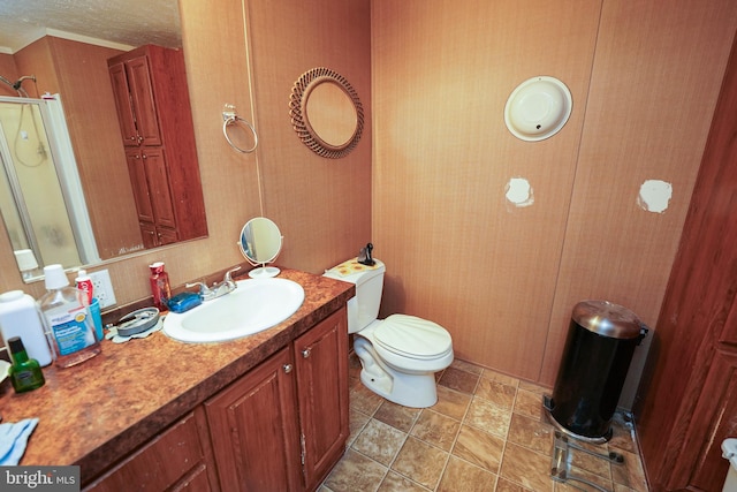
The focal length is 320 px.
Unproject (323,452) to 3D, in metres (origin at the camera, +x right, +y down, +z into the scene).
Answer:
(-0.19, 0.86, 1.35)

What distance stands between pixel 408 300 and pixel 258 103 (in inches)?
62.2

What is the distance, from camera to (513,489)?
139cm

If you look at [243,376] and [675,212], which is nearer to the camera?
[243,376]

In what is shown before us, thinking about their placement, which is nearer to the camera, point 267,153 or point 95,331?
point 95,331

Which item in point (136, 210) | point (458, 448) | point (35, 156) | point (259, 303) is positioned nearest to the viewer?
point (35, 156)

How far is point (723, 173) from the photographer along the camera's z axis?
47.1 inches

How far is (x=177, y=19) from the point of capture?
43.4 inches

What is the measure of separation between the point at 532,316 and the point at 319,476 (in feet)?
4.67

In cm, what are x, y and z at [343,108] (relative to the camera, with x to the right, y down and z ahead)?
(-14, -79, 184)

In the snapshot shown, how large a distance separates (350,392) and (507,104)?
1.88 meters

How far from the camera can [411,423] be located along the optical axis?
1.75 meters

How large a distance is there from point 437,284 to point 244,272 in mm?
1261

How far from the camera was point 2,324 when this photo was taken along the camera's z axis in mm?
755

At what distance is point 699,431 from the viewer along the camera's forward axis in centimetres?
122

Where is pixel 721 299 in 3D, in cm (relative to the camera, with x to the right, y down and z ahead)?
(123, 18, 112)

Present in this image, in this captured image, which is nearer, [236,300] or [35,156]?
[35,156]

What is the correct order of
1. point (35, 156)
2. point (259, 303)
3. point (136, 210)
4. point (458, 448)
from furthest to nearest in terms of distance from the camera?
point (458, 448), point (259, 303), point (136, 210), point (35, 156)

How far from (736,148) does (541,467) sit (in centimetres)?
150

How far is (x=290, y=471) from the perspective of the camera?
1.16 meters

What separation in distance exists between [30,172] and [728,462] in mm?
2488

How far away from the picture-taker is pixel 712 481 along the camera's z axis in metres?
1.24

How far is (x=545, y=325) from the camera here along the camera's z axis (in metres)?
1.89
